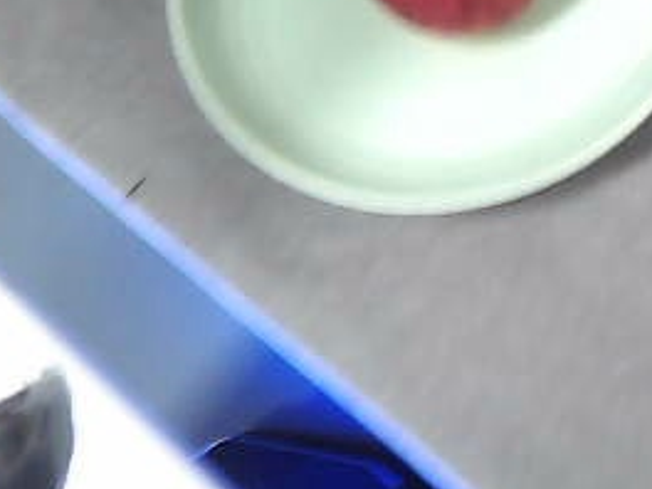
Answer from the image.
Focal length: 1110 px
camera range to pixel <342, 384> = 38 cm
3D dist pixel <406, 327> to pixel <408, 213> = 4 cm
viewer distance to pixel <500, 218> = 38 cm
